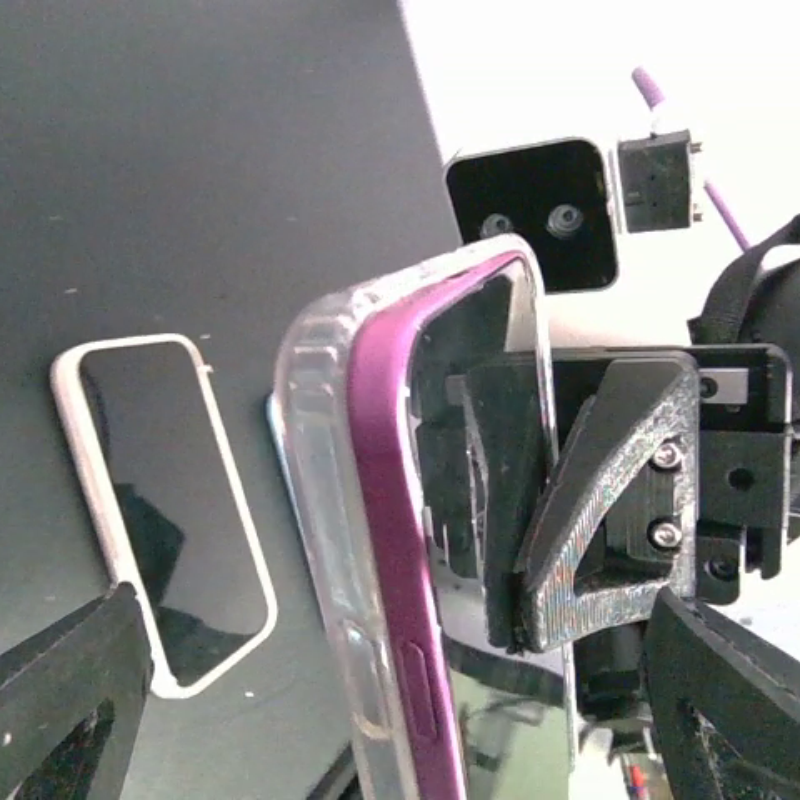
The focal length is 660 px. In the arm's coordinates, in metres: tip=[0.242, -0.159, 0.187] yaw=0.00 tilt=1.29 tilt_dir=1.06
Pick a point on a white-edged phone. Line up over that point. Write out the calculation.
White-edged phone: at (165, 502)
Going straight down, the gripper lands: left of the image
Error right in the image ≈ 0.091 m
Error up in the image ≈ 0.088 m
Image right, in the arm's axes = (cos(yaw), sin(yaw)) = (cos(0.00), sin(0.00)) = (1.000, 0.000)
Image up, in the arm's axes = (-sin(yaw), cos(yaw)) = (0.000, 1.000)
Move = error right × image right + error up × image up = 0.091 × (1.000, 0.000) + 0.088 × (0.000, 1.000) = (0.091, 0.088) m
Goal = tip + move = (0.242, -0.159) + (0.091, 0.088) = (0.333, -0.071) m
Length of the move = √(0.091² + 0.088²) = 0.127 m
Lined up before moving (within 0.02 m)? 0.127 ≥ 0.02, so no
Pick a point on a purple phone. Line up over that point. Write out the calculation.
Purple phone: at (394, 484)
Going straight down, the gripper lands: left of the image
Error right in the image ≈ -0.028 m (measured parallel to the ground, though from here the point appears right of the landing spot)
Error up in the image ≈ 0.009 m
Image right, in the arm's axes = (cos(yaw), sin(yaw)) = (cos(0.00), sin(0.00)) = (1.000, 0.000)
Image up, in the arm's axes = (-sin(yaw), cos(yaw)) = (0.000, 1.000)
Move = error right × image right + error up × image up = -0.028 × (1.000, 0.000) + 0.009 × (0.000, 1.000) = (-0.028, 0.009) m
Goal = tip + move = (0.242, -0.159) + (-0.028, 0.009) = (0.214, -0.150) m
Length of the move = √((-0.028)² + 0.009²) = 0.029 m
Lined up before moving (within 0.02 m)? 0.029 ≥ 0.02, so no
